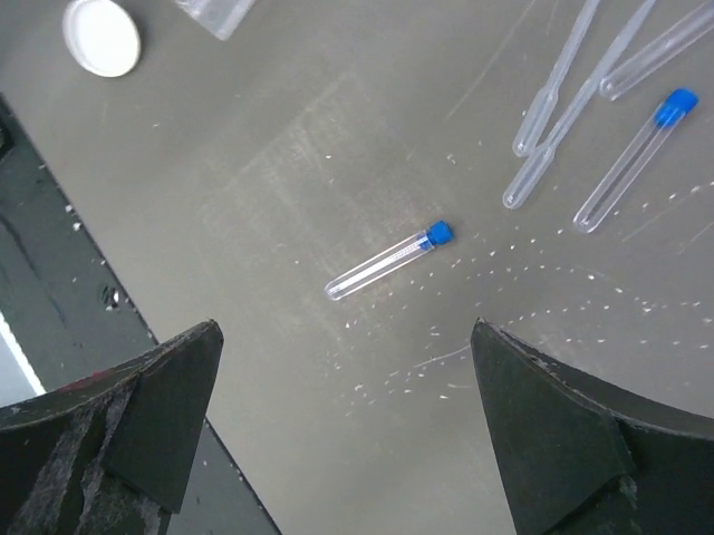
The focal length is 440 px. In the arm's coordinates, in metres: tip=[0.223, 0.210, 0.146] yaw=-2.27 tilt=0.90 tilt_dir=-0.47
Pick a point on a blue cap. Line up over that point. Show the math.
Blue cap: at (681, 103)
Spot straight below the gripper: (406, 302)
Gap right in the image: about 0.143 m
Gap up in the image: about 0.108 m
Image right, in the arm's axes = (cos(yaw), sin(yaw)) = (cos(-2.27), sin(-2.27)) = (-0.644, -0.765)
Image up, in the arm's axes = (-sin(yaw), cos(yaw)) = (0.765, -0.644)
Move = gap right * image right + gap up * image up = 0.143 * (-0.644, -0.765) + 0.108 * (0.765, -0.644) = (-0.009, -0.179) m
Target = tip + move = (0.223, 0.210) + (-0.009, -0.179) = (0.214, 0.031) m
Distance to move = sqrt((-0.009)^2 + (-0.179)^2) = 0.179 m
Already lined up (within 0.02 m)? 0.179 >= 0.02, so no
